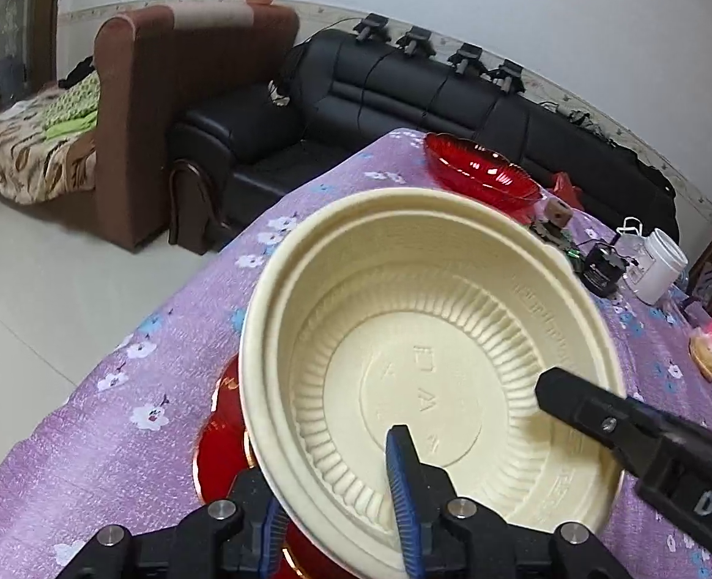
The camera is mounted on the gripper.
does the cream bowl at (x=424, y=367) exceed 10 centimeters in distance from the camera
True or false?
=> true
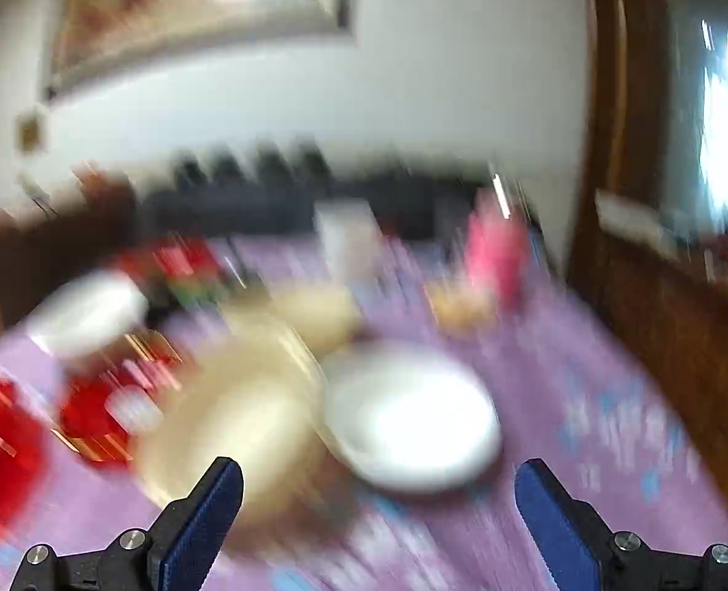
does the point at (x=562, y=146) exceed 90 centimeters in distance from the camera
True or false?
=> true
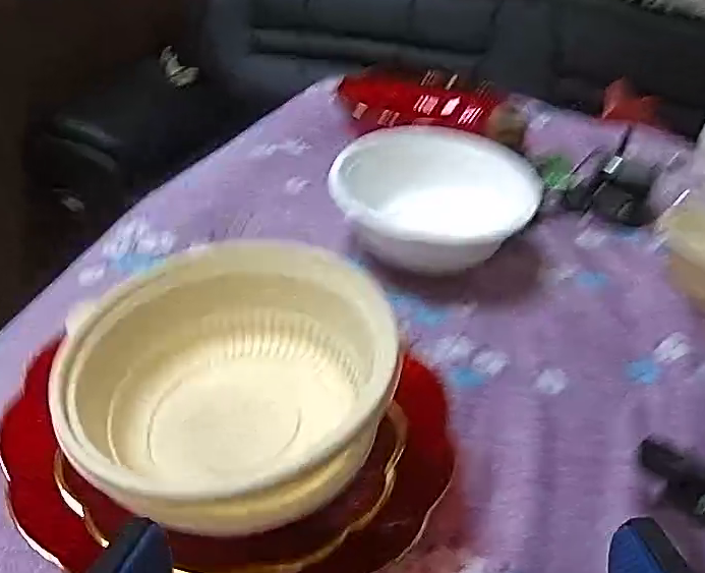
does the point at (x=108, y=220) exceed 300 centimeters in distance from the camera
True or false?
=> false
